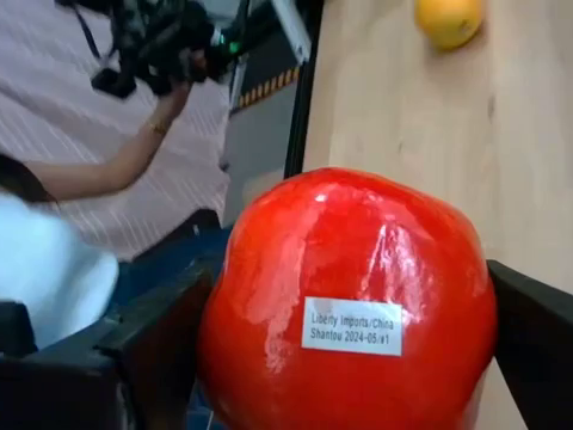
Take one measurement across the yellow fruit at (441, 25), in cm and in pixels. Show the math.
True span ≈ 5.5 cm
Edges: (418, 25), (480, 25)
Span in the image = 480 - 418 = 62 px
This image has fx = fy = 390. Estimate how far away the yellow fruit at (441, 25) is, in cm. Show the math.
Distance = focal length * true span / span in the image = 390 * 5.5 / 62 = 34.6 cm
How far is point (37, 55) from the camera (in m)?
1.324
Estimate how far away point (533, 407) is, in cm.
8.1
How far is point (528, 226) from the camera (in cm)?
27.8
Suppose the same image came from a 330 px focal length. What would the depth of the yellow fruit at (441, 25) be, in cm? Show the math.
Distance = focal length * true span / span in the image = 330 * 5.5 / 62 = 29.3 cm
